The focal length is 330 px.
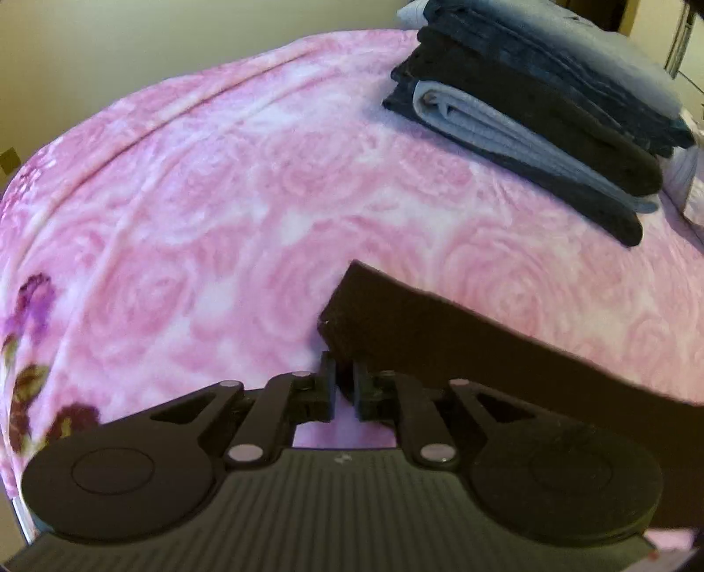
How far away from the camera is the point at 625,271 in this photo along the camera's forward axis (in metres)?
0.189

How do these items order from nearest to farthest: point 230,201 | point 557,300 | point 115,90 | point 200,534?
point 200,534
point 557,300
point 230,201
point 115,90

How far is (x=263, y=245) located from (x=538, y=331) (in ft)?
0.541

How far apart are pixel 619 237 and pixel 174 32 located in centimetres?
111.6

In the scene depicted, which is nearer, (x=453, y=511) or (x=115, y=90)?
(x=453, y=511)

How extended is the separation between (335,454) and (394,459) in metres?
0.012

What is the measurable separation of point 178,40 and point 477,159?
96.7 centimetres

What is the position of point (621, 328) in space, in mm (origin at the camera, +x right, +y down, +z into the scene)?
(188, 33, 162)

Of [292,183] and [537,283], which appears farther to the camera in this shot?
[292,183]

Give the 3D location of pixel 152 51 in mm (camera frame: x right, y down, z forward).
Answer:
(-571, -676, 663)

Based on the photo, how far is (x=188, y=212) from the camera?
0.210m

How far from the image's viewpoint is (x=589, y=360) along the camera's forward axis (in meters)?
0.148

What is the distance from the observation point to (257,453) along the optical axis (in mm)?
60

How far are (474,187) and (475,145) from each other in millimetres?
55

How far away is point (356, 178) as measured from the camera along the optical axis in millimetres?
228

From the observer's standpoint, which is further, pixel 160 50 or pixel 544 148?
pixel 160 50

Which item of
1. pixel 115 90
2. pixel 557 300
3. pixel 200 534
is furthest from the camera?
pixel 115 90

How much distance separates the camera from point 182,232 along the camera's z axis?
0.198 metres

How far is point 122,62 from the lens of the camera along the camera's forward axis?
63.3 cm

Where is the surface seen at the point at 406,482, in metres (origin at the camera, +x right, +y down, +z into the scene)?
(0.011, 0.038, 0.052)

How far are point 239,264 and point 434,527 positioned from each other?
6.59 inches

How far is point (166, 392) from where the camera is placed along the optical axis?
13.2cm

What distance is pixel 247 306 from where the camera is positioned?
0.165 m
